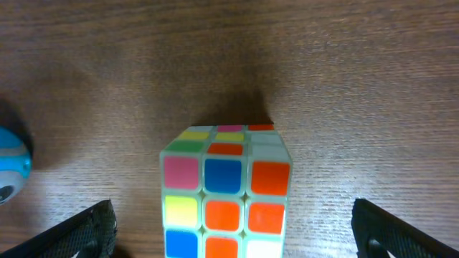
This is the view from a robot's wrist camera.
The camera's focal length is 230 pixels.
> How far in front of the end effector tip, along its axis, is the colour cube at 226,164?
0.9 cm ahead.
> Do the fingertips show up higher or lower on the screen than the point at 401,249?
In the camera image, the fingertips appear higher than the point at 401,249.
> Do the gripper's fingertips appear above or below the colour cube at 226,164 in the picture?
The gripper's fingertips appear below the colour cube at 226,164 in the picture.
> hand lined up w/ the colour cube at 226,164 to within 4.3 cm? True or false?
true
